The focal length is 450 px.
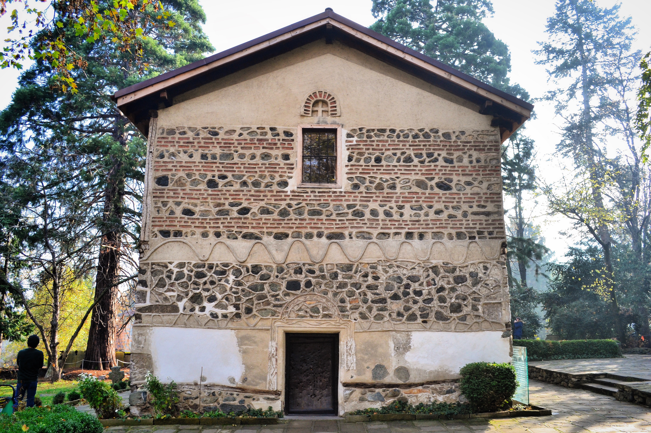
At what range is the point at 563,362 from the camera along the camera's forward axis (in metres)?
16.0

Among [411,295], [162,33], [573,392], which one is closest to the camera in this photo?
[411,295]

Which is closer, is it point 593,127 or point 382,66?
point 382,66

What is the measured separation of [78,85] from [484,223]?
45.4 feet

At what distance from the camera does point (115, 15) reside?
597cm

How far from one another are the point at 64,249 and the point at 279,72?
373 inches

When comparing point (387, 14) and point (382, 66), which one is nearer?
point (382, 66)

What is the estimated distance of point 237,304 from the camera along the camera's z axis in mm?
7973

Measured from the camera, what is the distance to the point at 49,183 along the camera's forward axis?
46.5ft

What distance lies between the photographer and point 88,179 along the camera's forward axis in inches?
559

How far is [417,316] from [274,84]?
5.16 m

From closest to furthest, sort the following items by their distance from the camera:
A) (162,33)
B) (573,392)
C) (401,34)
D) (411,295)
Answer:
1. (411,295)
2. (573,392)
3. (162,33)
4. (401,34)

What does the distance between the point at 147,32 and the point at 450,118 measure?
13685 mm

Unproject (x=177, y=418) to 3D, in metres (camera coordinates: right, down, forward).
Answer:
(-2.46, 3.36, 7.46)

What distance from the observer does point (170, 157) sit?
8.41 m

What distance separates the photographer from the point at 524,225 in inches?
1054

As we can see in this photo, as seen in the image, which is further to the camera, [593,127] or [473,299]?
[593,127]

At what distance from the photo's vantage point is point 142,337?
784 cm

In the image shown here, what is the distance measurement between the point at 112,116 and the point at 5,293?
7.07 metres

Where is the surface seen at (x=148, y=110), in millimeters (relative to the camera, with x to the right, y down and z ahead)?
(-3393, -2040, 8609)

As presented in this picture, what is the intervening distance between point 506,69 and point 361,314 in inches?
703

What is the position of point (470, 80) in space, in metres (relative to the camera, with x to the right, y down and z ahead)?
(2.69, -2.52, 8.29)

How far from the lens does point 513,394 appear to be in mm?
7598
